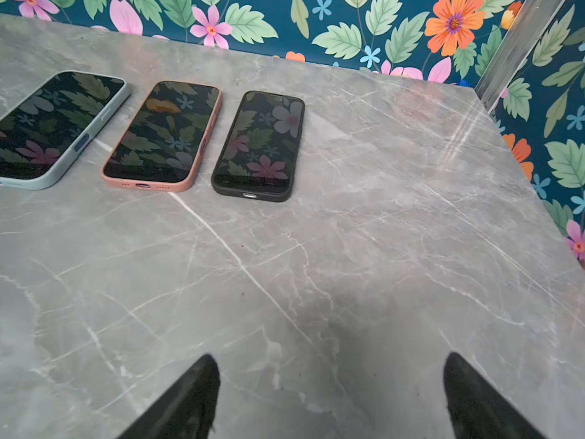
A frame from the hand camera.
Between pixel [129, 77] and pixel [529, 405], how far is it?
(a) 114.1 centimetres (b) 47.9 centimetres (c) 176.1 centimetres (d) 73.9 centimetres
b

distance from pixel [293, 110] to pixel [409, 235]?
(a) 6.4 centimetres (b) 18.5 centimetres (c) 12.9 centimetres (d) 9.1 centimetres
b

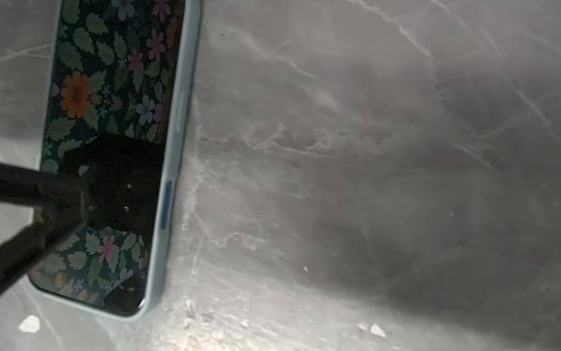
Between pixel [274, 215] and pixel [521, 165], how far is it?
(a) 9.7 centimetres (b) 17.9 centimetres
a

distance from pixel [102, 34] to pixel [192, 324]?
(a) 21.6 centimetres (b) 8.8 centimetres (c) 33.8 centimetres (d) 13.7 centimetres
d

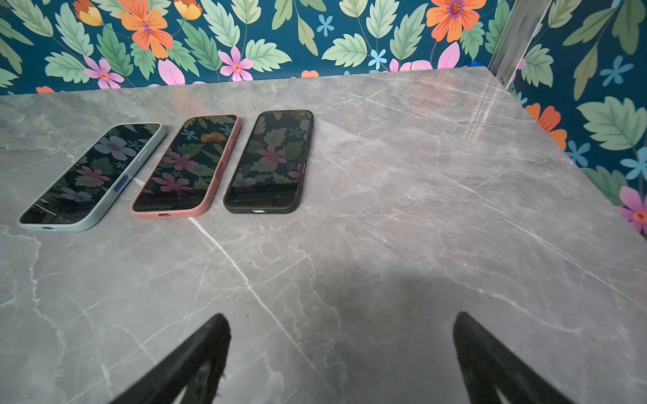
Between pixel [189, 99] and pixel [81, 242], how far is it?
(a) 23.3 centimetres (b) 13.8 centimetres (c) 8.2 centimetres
a

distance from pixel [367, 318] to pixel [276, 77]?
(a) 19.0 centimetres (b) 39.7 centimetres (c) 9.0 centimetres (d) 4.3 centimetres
b

